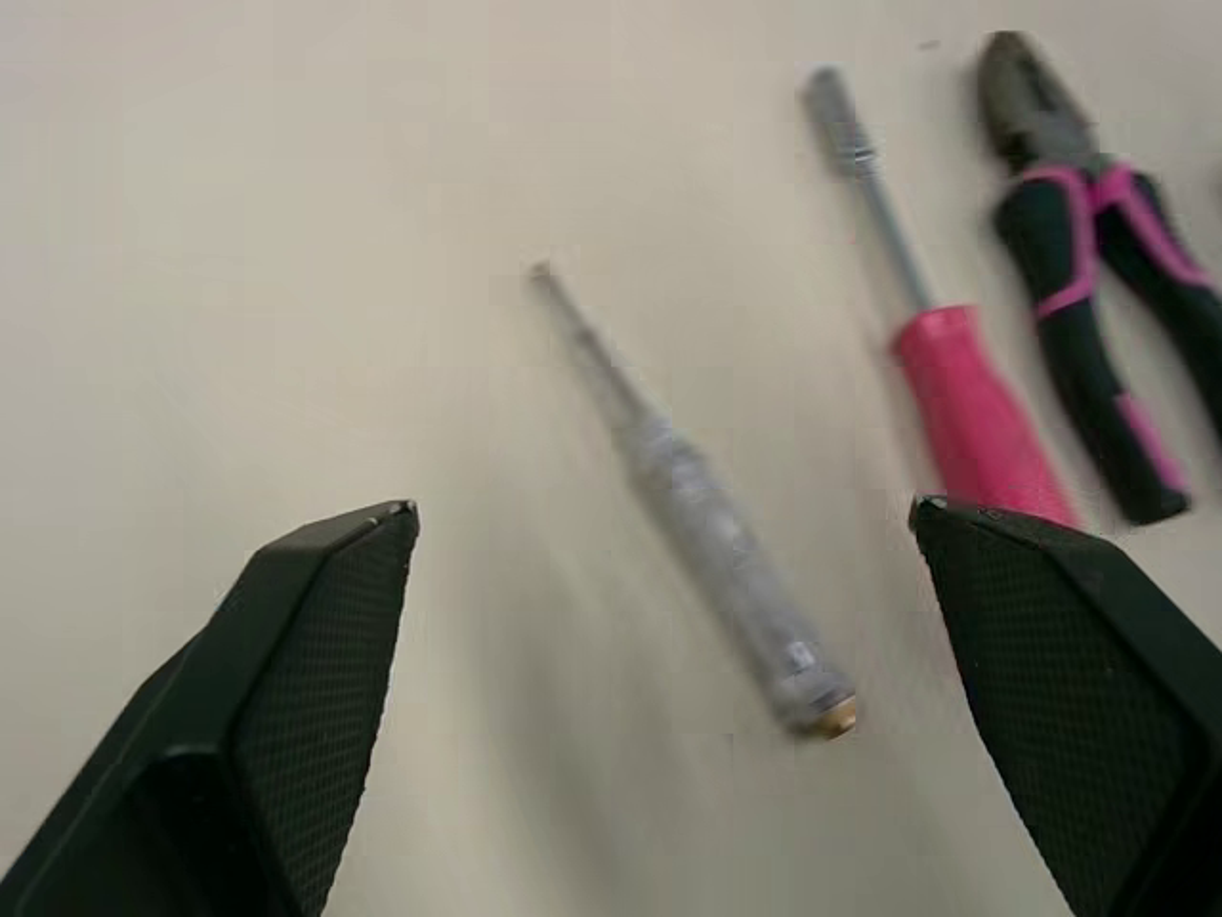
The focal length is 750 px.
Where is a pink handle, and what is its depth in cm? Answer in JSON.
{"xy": [990, 459], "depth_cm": 16.8}
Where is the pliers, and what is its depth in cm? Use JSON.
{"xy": [1075, 205], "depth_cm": 19.9}
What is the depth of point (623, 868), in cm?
14.6
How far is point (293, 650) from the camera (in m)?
0.07
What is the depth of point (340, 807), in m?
0.07
